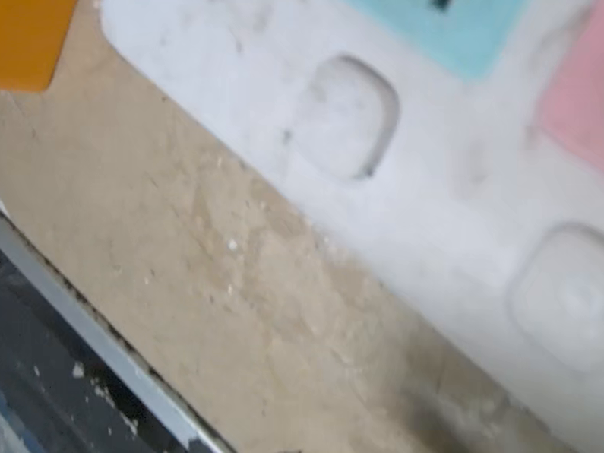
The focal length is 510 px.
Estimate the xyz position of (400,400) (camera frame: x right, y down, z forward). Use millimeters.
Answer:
(23, 37, 118)

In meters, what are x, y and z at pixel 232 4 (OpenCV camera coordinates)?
(-0.010, -0.034, 0.087)

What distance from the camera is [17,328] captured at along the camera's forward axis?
0.726 ft

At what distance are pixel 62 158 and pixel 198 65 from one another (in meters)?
0.109

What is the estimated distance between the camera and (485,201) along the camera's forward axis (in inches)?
2.49

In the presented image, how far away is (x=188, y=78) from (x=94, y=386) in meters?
0.131

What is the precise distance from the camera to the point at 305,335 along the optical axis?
0.438ft

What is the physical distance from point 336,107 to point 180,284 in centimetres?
9.8

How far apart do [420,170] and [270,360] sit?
8.7 cm

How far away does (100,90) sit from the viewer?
171 mm

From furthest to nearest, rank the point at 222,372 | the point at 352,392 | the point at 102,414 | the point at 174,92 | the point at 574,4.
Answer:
1. the point at 102,414
2. the point at 222,372
3. the point at 352,392
4. the point at 174,92
5. the point at 574,4

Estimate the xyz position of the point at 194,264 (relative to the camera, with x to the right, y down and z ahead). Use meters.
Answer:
(-0.027, 0.009, 0.156)

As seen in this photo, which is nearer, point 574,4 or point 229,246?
point 574,4

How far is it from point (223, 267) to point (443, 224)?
3.54 inches

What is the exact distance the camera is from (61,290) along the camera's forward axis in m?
0.200

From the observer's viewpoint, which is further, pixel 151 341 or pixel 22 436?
pixel 22 436

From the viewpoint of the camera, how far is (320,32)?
0.251 ft

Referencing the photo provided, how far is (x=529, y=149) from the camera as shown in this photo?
58 mm

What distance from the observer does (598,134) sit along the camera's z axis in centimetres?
5.3

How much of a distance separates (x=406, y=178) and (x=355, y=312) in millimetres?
57

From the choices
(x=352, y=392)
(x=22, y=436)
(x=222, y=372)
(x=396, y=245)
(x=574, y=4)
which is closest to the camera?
(x=574, y=4)

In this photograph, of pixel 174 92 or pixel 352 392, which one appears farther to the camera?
pixel 352 392

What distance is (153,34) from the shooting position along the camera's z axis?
0.101 metres
